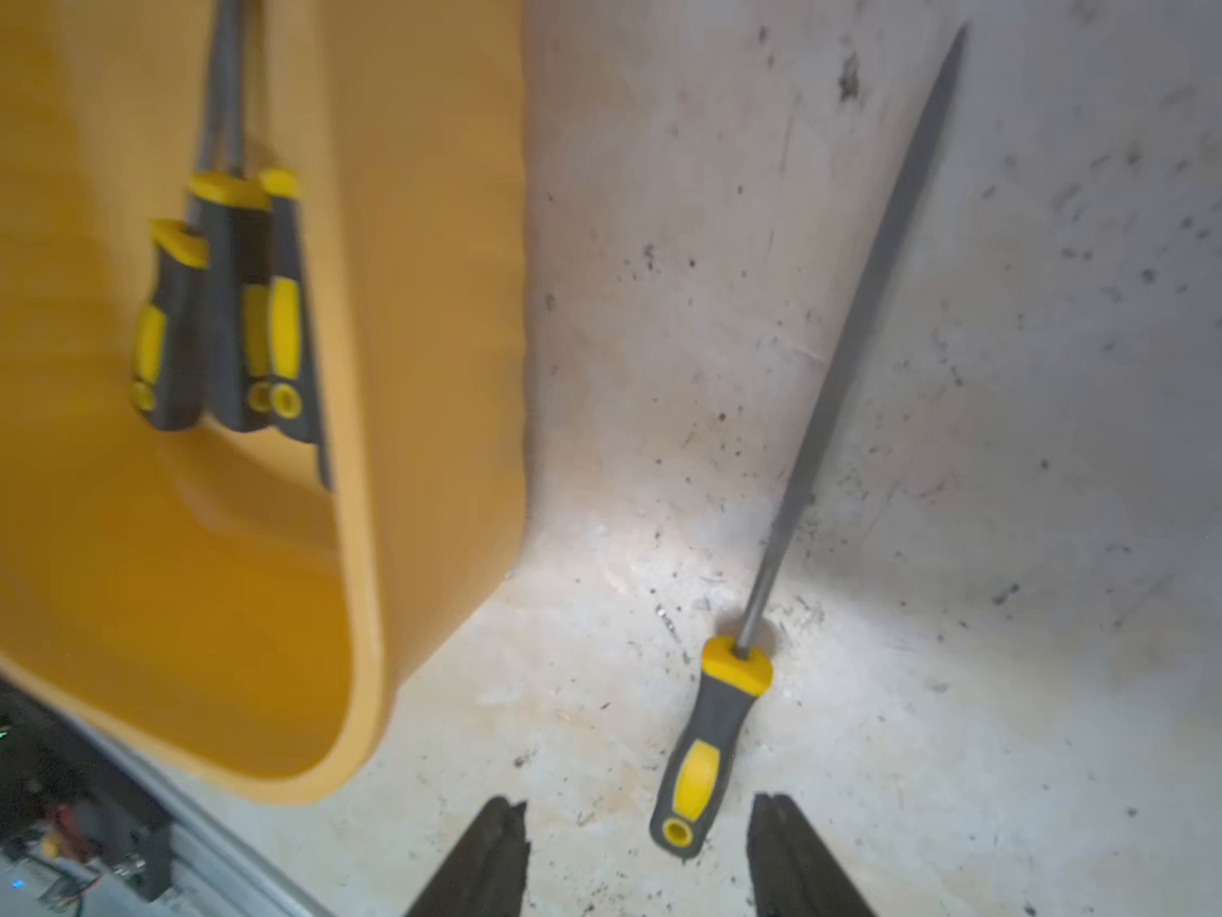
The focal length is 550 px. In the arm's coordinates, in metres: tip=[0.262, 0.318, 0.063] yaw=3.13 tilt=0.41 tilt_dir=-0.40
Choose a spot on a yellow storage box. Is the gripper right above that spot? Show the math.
Yellow storage box: pixel (224, 608)
Going straight down, the gripper lands at: (712, 653)
Offset right in the image: about -0.141 m
Offset up in the image: about -0.006 m (as if seen from straight overhead; perspective puts the point's pixel above the landing spot)
Image right, in the arm's axes = (cos(yaw), sin(yaw)) = (cos(3.13), sin(3.13)) = (-1.000, 0.012)
Image up, in the arm's axes = (-sin(yaw), cos(yaw)) = (-0.012, -1.000)
Move = offset right * image right + offset up * image up = -0.141 * (-1.000, 0.012) + (-0.006) * (-0.012, -1.000) = (0.141, 0.004) m
Target = tip + move = (0.262, 0.318) + (0.141, 0.004) = (0.403, 0.322) m
Distance to move = sqrt(0.141^2 + 0.004^2) = 0.141 m
Lined up (within 0.02 m)? 0.141 >= 0.02, so no
